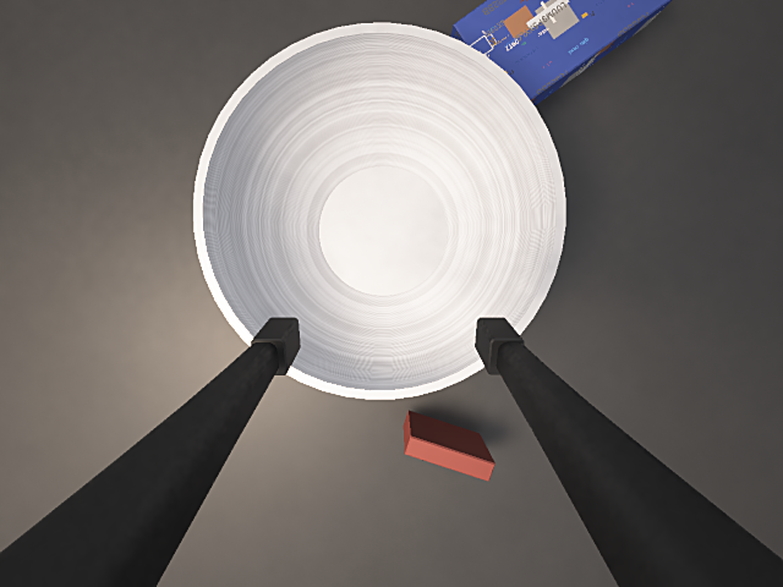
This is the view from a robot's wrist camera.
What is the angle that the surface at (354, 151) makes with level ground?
43°

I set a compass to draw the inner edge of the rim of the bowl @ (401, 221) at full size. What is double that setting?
6.9 in

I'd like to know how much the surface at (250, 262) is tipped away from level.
59°

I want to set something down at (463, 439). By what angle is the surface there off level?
90°

